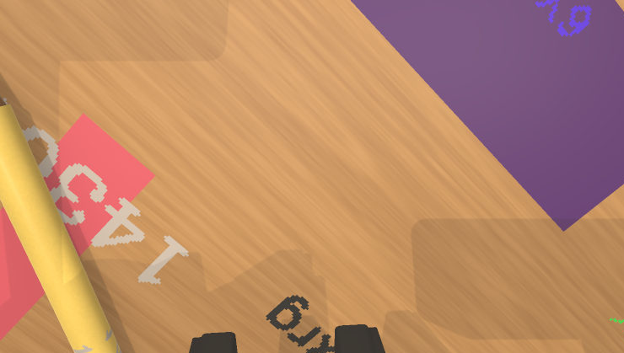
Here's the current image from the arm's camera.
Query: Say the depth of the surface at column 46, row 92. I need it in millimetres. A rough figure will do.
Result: 119 millimeters.
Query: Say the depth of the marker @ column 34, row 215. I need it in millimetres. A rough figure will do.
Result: 118 millimeters.
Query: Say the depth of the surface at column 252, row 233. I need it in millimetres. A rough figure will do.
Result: 132 millimeters.
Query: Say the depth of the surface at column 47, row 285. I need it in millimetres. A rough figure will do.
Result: 123 millimeters.
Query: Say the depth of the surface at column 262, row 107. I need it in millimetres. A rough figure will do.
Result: 122 millimeters.
